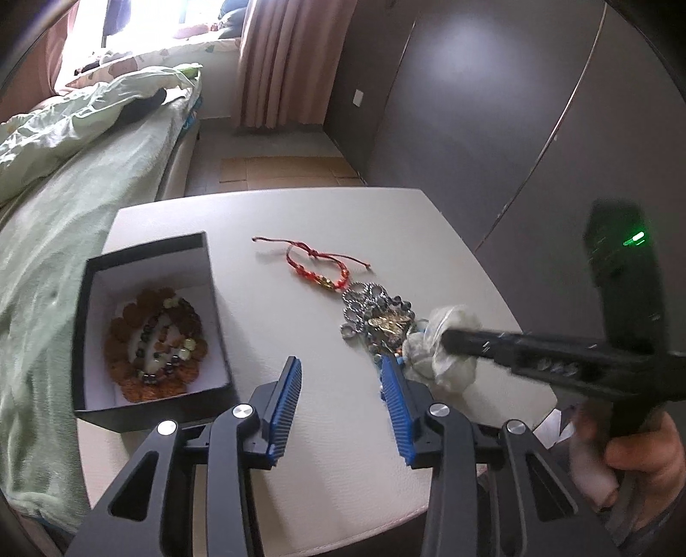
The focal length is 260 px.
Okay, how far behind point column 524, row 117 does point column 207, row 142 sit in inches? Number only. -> 31.2
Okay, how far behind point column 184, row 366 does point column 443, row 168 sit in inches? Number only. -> 23.6
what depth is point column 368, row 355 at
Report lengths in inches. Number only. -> 8.2
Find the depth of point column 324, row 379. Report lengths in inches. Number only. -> 7.4
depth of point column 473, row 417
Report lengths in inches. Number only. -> 7.4
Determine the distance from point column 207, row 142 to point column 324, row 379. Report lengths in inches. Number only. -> 63.7
